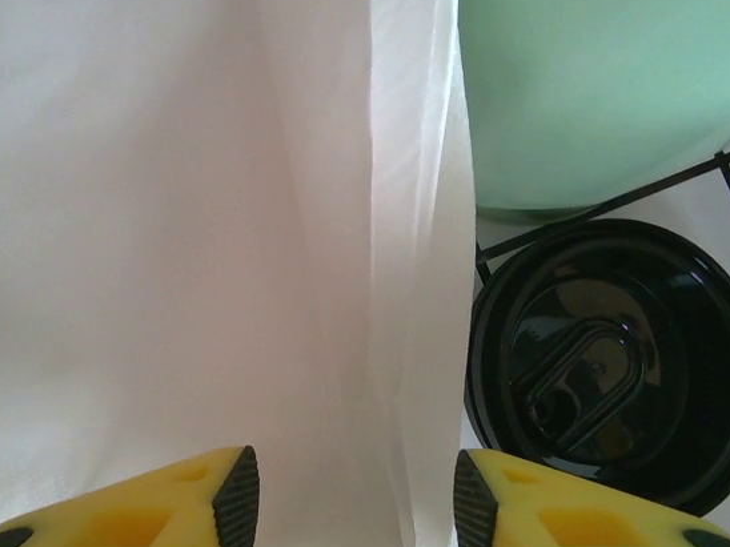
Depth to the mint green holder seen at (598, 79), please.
8.5 centimetres

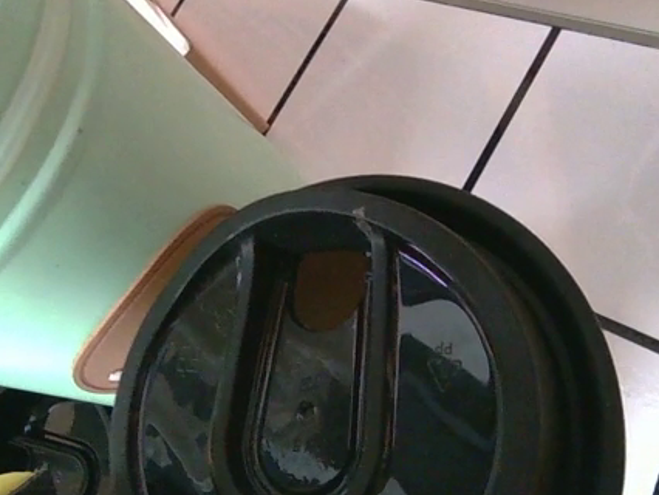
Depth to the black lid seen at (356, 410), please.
8.9 centimetres

